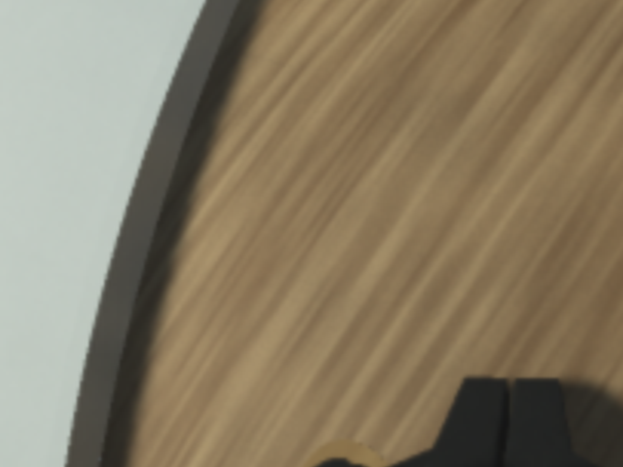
1. Estimate the distance that separates the tray located at (x=7, y=179) and the spot at (x=498, y=253). (in cm) Tell me briefly.
About 12.5 centimeters, straight-line.
2. Let me check the distance from the spot at (x=305, y=274) to the spot at (x=593, y=311). (in cm) Tell me briefly.
Close to 5.5 centimeters.
3. What's the depth to the spot at (x=305, y=274)? (in cm) Tell me briefly.
It's 13.6 centimeters away.
4. Less than 30 centimeters from the camera: is that where the spot at (x=461, y=139) is?
Yes.
